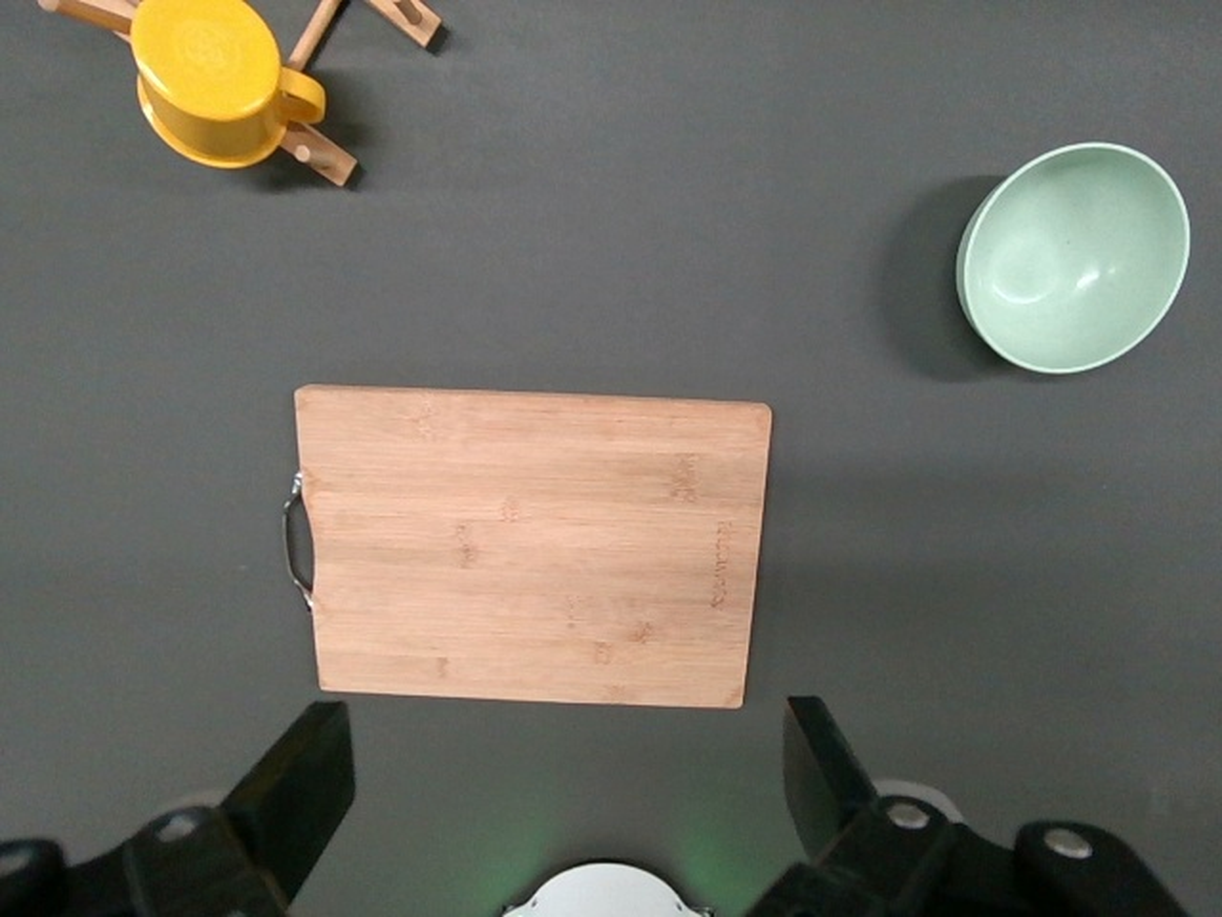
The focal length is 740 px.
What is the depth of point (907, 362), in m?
0.514
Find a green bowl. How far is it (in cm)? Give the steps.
Position in the image: (1075, 247)
Edge pixels: (1002, 183), (1150, 331)
Size in the image = √((1150 - 1002)² + (331 - 183)²) = 209 px
Actual size ≈ 13.2 cm
Depth = focal length · actual size / size in the image = 740 · 13.2 / 209 = 46.7 cm
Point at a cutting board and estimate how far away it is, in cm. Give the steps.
Position in the image: (520, 545)
Edge pixels: (314, 538), (756, 555)
Size in the image = √((756 - 314)² + (555 - 538)²) = 442 px
Actual size ≈ 32.3 cm
Depth = focal length · actual size / size in the image = 740 · 32.3 / 442 = 54.1 cm
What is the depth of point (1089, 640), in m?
0.570
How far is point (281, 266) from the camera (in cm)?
50.0
